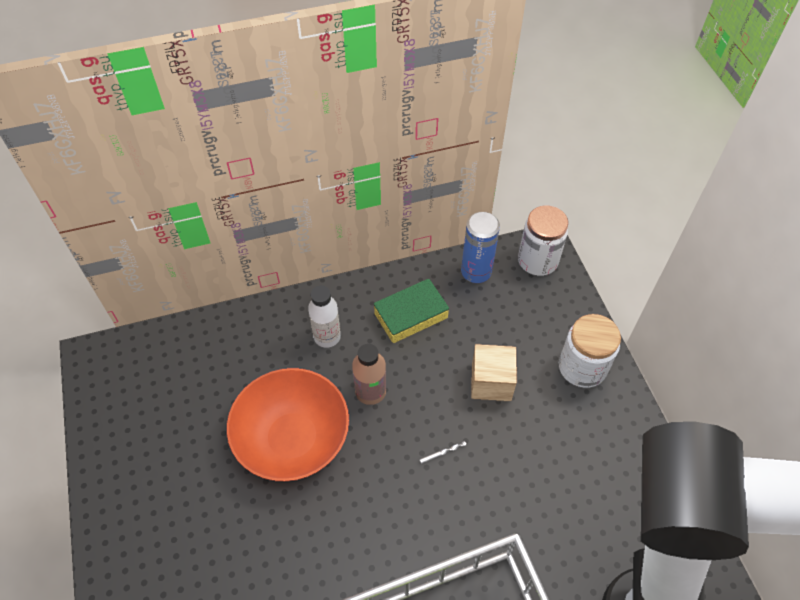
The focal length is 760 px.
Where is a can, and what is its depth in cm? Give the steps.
Location: (480, 247)
Edge pixels: (464, 245), (495, 249)
Span in pixels = sqrt((495 - 464)^2 + (249 - 245)^2) = 31 px
Actual span ≈ 5.0 cm
Distance = focal length * actual span / span in pixels = 760 * 5.0 / 31 = 122.6 cm
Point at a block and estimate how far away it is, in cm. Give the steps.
Location: (493, 372)
Edge pixels: (493, 399), (494, 346)
Span in pixels = sqrt((494 - 493)^2 + (399 - 346)^2) = 53 px
Actual span ≈ 8.2 cm
Distance = focal length * actual span / span in pixels = 760 * 8.2 / 53 = 117.6 cm
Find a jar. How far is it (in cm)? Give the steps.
Location: (543, 240)
Edge pixels: (534, 274), (551, 206)
Span in pixels = sqrt((551 - 534)^2 + (274 - 206)^2) = 70 px
Actual span ≈ 12.1 cm
Distance = focal length * actual span / span in pixels = 760 * 12.1 / 70 = 131.4 cm
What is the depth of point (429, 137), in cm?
152.2
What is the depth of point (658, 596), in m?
0.819
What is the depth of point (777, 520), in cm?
63.2
